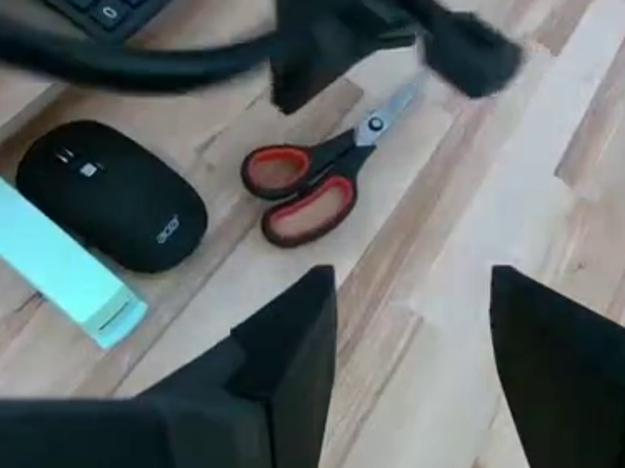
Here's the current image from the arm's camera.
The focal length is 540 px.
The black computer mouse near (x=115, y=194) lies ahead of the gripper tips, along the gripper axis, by 211 millimetres.
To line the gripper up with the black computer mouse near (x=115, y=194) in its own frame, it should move 164 millimetres left and 51 millimetres down.
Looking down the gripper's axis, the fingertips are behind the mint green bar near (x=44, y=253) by 162 millimetres.
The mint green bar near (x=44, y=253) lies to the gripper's left.
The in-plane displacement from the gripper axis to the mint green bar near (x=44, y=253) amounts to 183 millimetres left and 68 millimetres down.
